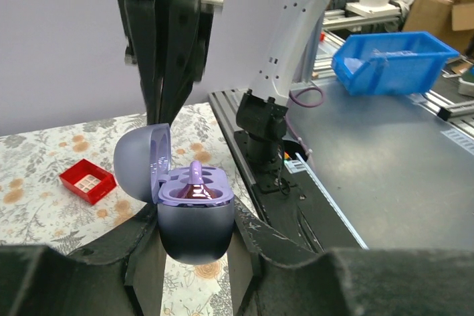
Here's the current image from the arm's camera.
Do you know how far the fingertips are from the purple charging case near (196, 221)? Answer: around 5.6 cm
